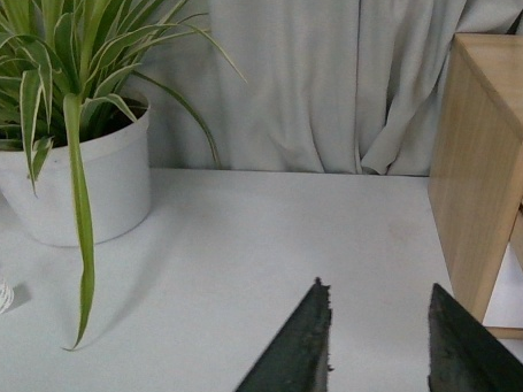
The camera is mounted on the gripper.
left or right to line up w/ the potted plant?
Left
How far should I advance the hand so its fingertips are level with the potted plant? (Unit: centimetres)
30.2 cm
